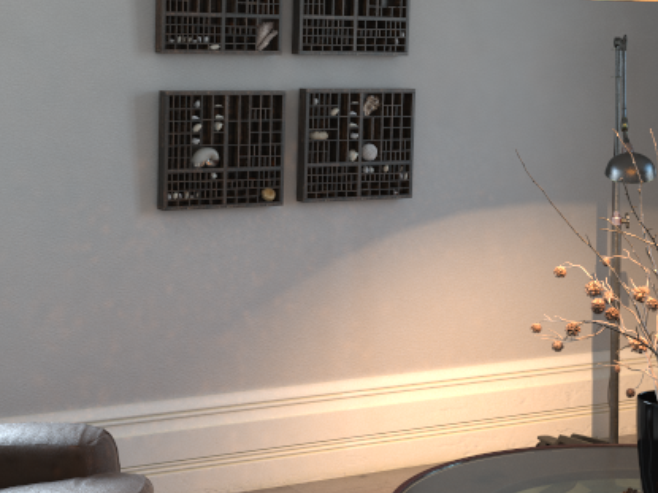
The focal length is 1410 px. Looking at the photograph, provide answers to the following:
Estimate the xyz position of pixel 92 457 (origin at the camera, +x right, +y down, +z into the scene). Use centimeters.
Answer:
(-62, 55, 369)

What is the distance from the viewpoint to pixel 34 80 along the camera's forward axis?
4.62 metres

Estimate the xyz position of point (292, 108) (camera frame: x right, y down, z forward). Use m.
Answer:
(-0.13, -0.50, 5.11)

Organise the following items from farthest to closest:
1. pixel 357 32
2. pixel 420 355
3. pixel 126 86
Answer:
pixel 420 355 → pixel 357 32 → pixel 126 86

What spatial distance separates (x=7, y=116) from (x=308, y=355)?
57.0 inches

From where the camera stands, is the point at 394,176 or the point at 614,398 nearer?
the point at 614,398

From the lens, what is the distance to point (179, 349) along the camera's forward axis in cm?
499

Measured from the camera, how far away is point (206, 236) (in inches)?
197

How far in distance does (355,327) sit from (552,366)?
940mm

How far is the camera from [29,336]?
4705 mm

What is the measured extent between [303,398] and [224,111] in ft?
3.66

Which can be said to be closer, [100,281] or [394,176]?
[100,281]

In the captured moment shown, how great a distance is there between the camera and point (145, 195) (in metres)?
4.86

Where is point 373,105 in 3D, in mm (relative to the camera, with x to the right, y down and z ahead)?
(164, -524, 5194)

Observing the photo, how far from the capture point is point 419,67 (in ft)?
17.6

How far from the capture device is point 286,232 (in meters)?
5.15

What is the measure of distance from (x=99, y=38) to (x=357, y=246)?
128 centimetres

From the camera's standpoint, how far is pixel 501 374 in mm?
5674

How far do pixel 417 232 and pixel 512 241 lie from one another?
0.46 m

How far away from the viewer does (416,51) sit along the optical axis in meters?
5.34

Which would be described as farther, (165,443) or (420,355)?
(420,355)

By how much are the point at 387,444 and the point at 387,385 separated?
22cm

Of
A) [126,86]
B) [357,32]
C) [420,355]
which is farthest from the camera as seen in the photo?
[420,355]
